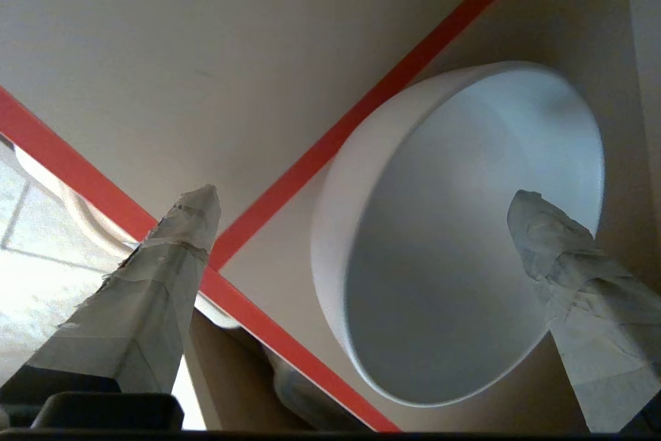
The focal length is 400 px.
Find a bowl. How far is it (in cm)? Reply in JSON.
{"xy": [461, 245], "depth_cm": 16.9}
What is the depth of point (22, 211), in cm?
52.8
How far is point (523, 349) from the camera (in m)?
0.15
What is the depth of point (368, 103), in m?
0.16
